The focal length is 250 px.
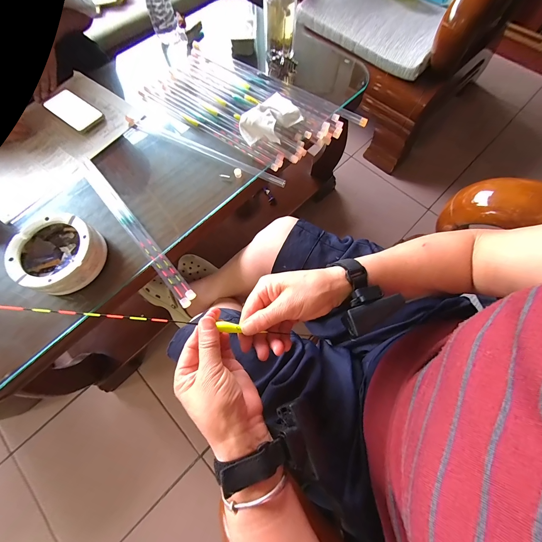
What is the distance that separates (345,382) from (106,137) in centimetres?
72.5

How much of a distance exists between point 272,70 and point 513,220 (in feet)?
2.075

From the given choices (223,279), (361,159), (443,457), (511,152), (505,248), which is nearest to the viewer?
(443,457)

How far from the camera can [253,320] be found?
0.941ft

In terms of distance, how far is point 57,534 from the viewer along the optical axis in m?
0.693

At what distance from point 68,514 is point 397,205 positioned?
1.501 metres

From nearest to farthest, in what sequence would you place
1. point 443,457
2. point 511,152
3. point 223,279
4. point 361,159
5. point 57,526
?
point 443,457 < point 223,279 < point 57,526 < point 361,159 < point 511,152

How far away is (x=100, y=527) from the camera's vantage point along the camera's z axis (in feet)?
2.341

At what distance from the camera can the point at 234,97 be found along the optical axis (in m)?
0.601

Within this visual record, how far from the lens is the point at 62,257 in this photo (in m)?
0.469

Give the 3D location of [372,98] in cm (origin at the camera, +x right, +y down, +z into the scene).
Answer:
(38.2, -64.8, 94.4)

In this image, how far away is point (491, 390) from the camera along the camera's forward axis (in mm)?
187

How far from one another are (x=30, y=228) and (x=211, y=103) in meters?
0.462

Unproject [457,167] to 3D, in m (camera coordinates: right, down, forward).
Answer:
(0.958, -0.532, 1.292)

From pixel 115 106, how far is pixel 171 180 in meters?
0.274

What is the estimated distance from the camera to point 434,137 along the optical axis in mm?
1204

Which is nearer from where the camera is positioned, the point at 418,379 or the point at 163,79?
the point at 418,379

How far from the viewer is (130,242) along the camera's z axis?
1.625 feet

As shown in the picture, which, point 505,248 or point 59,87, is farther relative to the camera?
point 59,87

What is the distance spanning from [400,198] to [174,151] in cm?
89.8

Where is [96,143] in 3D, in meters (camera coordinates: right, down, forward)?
(-0.404, -0.296, 0.583)

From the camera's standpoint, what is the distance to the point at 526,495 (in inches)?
5.52

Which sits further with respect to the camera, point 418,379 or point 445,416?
point 418,379
